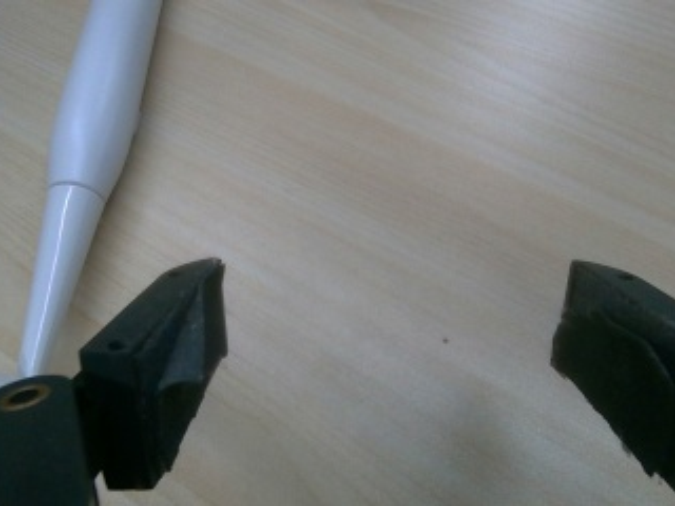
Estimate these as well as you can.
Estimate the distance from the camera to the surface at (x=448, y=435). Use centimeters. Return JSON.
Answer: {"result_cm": 12.7}
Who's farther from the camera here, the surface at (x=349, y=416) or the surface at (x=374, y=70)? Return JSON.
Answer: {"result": "surface at (x=374, y=70)"}
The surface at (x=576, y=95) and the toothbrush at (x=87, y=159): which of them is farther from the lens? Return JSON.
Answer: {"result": "surface at (x=576, y=95)"}
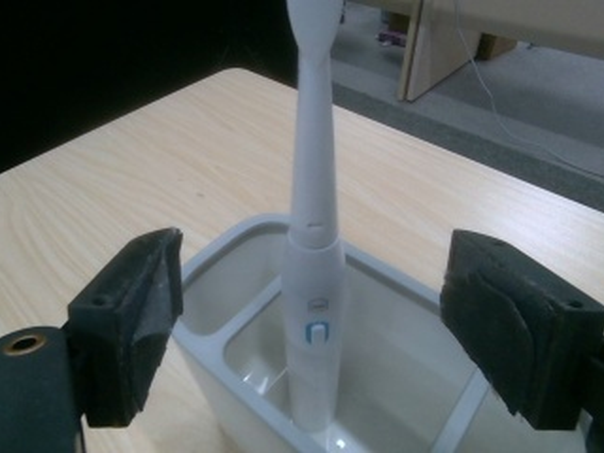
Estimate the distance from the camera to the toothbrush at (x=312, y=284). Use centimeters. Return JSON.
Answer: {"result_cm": 13.7}
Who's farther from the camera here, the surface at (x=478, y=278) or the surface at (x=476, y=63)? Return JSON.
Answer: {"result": "surface at (x=476, y=63)"}
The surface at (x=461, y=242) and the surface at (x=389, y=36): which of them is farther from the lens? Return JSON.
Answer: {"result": "surface at (x=389, y=36)"}
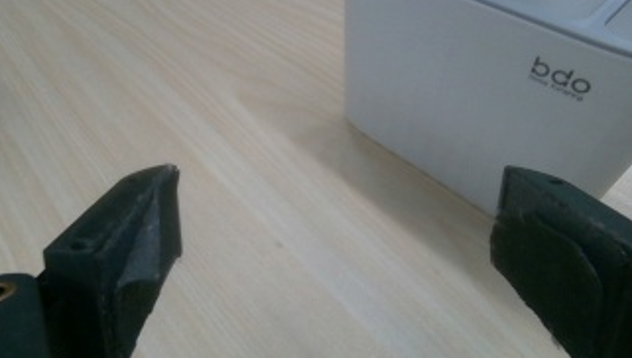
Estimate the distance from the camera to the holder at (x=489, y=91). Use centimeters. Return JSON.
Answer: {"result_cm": 17.8}
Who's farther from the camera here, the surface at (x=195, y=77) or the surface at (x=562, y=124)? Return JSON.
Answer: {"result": "surface at (x=195, y=77)"}
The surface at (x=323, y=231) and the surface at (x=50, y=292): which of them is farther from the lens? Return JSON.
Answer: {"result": "surface at (x=323, y=231)"}
